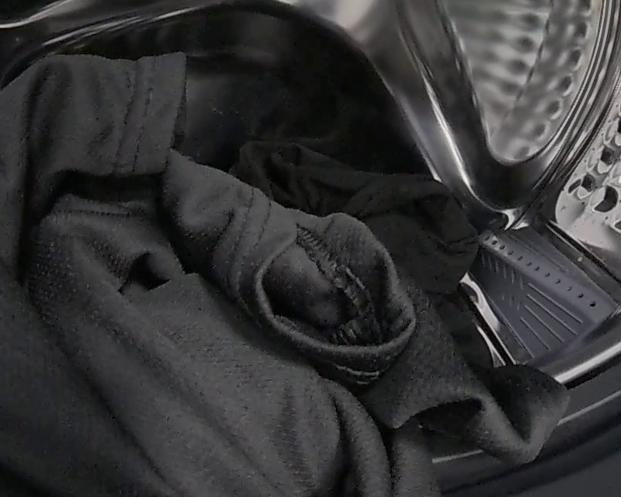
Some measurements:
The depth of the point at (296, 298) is 10 cm.
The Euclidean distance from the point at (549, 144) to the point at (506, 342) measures 19 cm.
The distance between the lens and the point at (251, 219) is 11 cm.
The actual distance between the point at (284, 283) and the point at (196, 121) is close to 21 cm.
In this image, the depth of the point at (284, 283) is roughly 10 cm.
